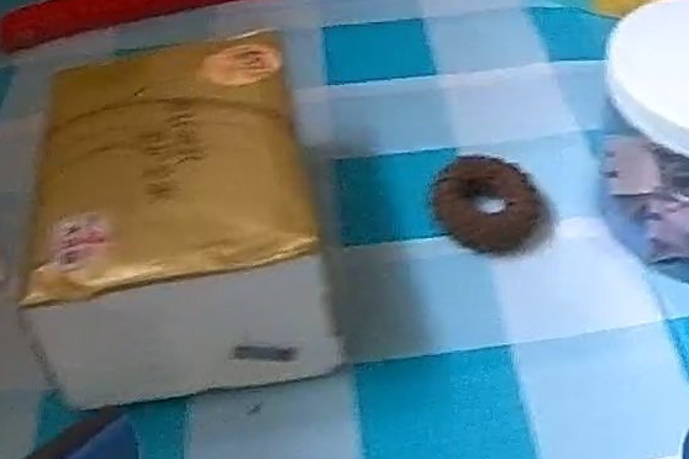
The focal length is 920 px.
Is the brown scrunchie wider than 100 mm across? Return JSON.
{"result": false}
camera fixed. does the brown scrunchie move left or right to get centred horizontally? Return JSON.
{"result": "left"}
